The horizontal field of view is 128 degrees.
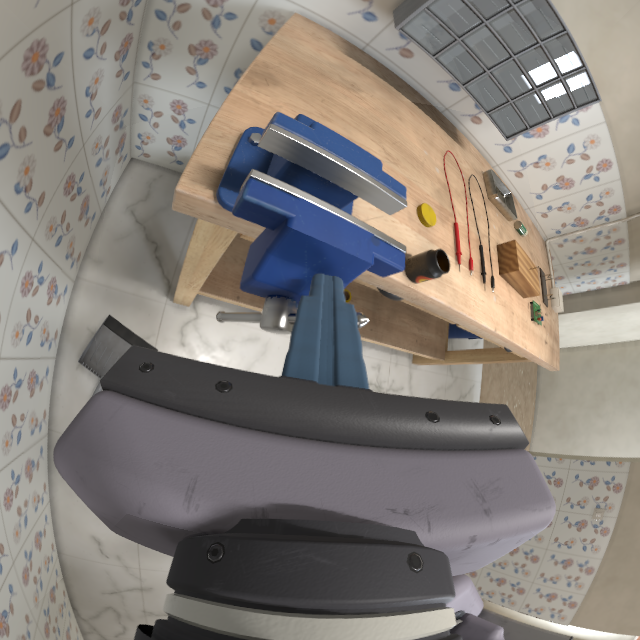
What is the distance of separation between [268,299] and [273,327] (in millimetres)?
26

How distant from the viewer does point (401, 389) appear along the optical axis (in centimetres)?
161.3

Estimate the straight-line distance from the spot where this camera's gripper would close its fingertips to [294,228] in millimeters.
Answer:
52

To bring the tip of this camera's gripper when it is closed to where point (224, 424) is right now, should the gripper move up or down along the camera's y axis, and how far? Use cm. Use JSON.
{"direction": "down", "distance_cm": 4.6}

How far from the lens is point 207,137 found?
0.28 meters

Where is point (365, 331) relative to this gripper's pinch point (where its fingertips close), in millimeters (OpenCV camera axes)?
(187, 70, 984)

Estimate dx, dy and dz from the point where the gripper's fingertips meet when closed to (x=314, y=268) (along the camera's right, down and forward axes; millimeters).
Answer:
(-8, -17, 7)

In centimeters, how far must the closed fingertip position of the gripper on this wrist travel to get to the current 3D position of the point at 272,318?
5.5

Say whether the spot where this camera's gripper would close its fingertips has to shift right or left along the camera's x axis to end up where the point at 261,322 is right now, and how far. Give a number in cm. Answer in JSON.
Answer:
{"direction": "left", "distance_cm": 5.4}

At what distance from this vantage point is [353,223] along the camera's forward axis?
205 mm

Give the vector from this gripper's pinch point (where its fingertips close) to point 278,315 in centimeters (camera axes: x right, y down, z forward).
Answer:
(-3.8, 1.8, 2.9)

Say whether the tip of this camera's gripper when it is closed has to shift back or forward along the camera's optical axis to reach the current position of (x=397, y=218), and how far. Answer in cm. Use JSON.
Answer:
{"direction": "forward", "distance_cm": 22.0}

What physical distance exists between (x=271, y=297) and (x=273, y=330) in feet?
0.09

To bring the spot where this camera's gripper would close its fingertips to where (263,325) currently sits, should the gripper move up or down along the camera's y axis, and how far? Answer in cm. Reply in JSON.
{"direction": "down", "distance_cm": 2.6}

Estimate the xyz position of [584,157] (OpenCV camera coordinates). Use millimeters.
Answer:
(893, -549, 554)

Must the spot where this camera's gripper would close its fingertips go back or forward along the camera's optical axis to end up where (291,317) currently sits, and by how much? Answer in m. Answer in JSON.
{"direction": "forward", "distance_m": 0.030}

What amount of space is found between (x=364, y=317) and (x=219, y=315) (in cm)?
15.4

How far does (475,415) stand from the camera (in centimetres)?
7.7

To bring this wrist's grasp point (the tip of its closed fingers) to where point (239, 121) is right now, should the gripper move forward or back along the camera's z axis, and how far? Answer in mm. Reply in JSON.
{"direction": "forward", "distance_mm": 92}

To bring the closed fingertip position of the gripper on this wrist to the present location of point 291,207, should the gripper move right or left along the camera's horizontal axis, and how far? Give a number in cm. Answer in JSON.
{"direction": "left", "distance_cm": 2.3}
